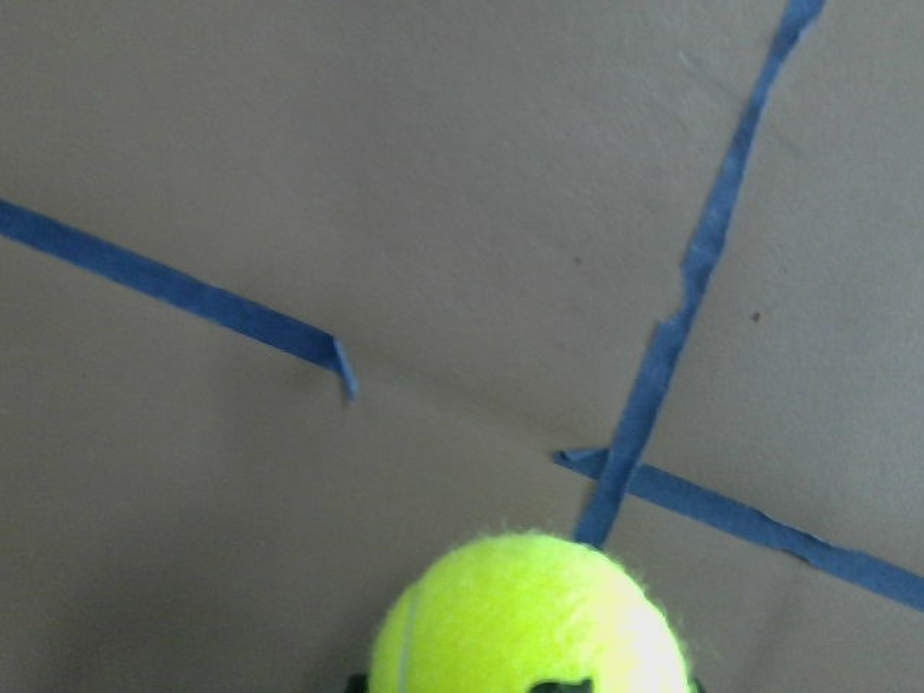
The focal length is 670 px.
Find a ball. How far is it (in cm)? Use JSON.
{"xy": [517, 612], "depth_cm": 14.1}
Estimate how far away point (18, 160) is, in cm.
19.3
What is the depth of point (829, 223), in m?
0.198
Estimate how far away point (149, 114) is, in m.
0.193
